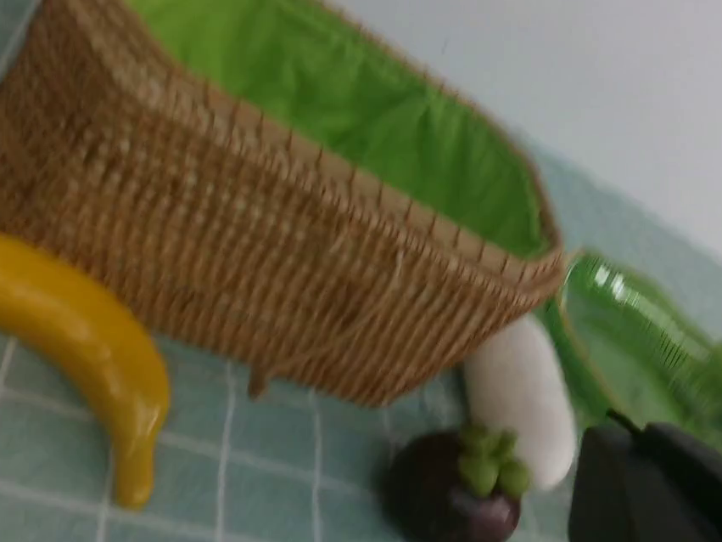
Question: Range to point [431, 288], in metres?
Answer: 0.330 metres

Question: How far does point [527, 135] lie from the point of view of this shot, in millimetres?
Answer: 854 millimetres

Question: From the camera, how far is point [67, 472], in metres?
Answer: 0.276 metres

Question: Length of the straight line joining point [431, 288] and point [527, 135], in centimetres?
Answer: 56.8 centimetres

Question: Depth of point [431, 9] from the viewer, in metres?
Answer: 0.755 metres

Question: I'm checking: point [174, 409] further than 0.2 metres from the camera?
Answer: yes

